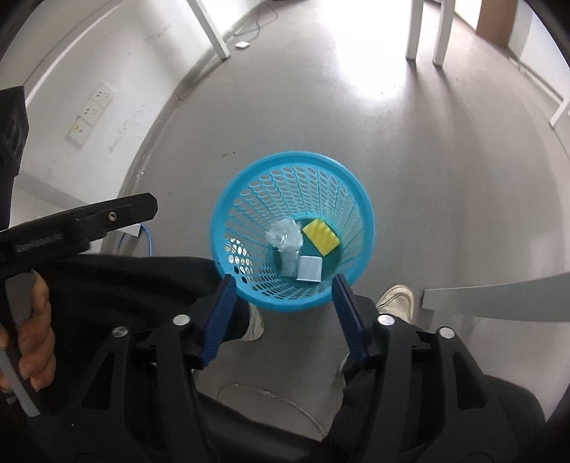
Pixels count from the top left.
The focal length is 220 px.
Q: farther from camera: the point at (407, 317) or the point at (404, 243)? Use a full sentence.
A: Comparing the point at (404, 243) and the point at (407, 317), the more distant object is the point at (404, 243).
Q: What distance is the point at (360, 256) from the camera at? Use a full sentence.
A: From the lens, the point at (360, 256) is about 29.2 centimetres away.
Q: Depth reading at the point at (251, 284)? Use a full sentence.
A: The depth of the point at (251, 284) is 35.7 centimetres.
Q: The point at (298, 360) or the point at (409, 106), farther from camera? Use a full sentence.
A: Of the point at (298, 360) and the point at (409, 106), the more distant from the viewpoint is the point at (409, 106).
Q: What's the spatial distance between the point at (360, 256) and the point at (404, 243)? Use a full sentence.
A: The straight-line distance between the point at (360, 256) and the point at (404, 243) is 28.0 centimetres.
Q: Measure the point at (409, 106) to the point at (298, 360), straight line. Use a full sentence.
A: distance from the point at (409, 106) to the point at (298, 360) is roughly 86.8 centimetres
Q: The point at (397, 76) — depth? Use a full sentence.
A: The distance from the camera to the point at (397, 76) comes out to 64.6 centimetres.
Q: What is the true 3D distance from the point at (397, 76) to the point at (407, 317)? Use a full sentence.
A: Going straight from the point at (397, 76) to the point at (407, 317) covers 86.7 centimetres.
